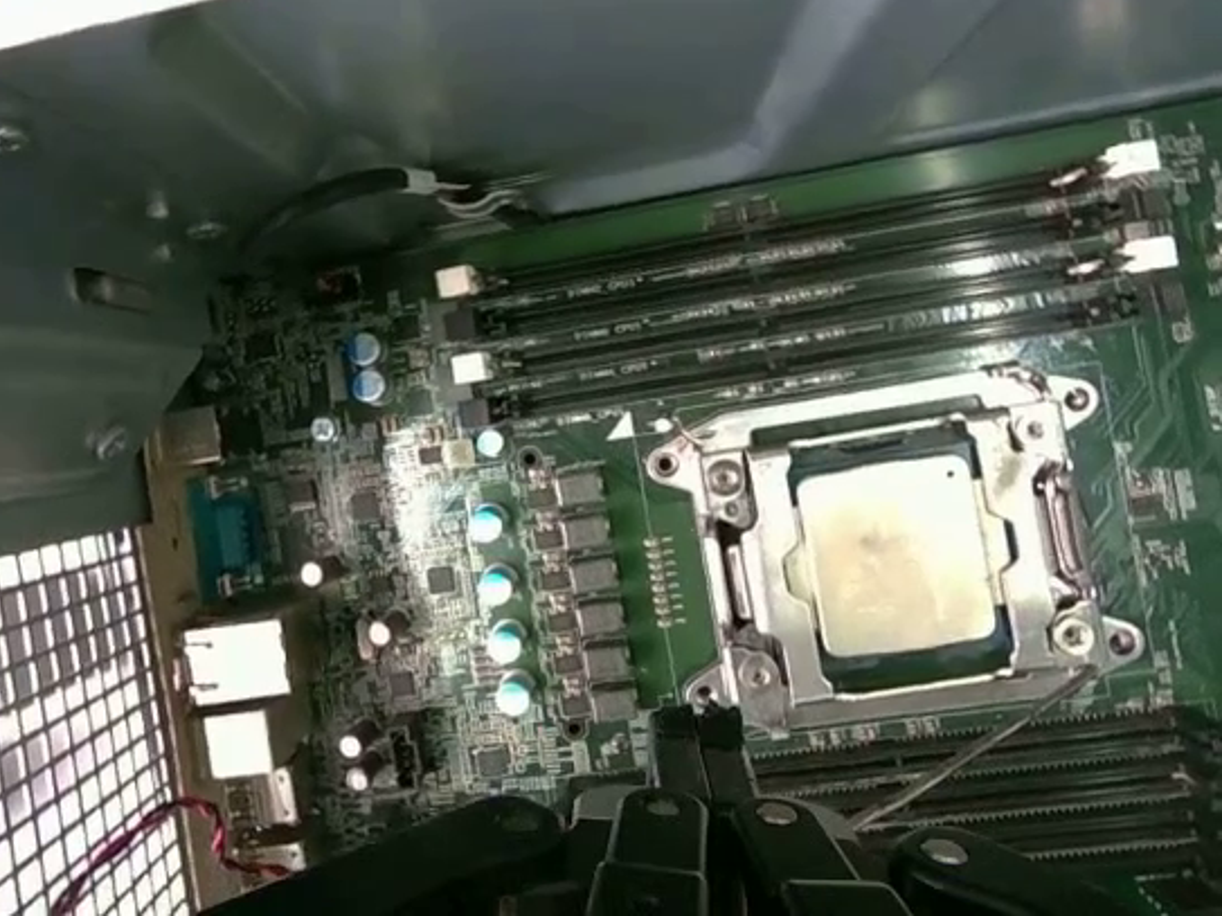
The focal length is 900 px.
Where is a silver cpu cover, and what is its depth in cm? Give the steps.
Location: (890, 523)
Endpoints: (709, 583), (1078, 523)
Apparent span = sqrt((1078 - 709)^2 + (583 - 523)^2) = 374 px
Physical span ≈ 8.2 cm
Distance = focal length * physical span / apparent span = 900 * 8.2 / 374 = 19.7 cm
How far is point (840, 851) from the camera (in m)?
0.098
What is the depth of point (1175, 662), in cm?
20.0
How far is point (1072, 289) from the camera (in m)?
0.201
